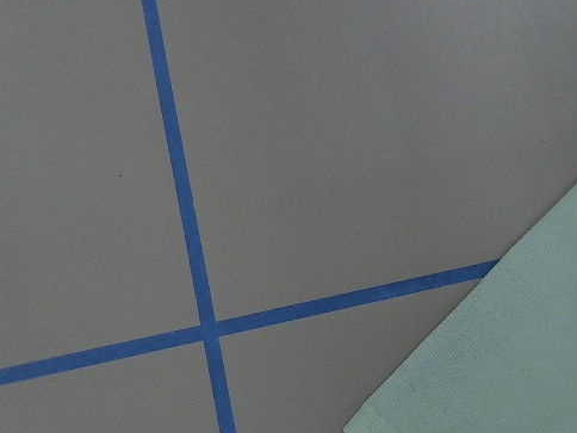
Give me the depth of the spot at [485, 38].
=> 404 millimeters
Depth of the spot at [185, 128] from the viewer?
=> 384 millimeters
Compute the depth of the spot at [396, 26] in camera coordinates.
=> 402 millimeters
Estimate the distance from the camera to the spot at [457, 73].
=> 399 millimeters
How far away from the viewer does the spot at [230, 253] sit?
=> 373 millimeters
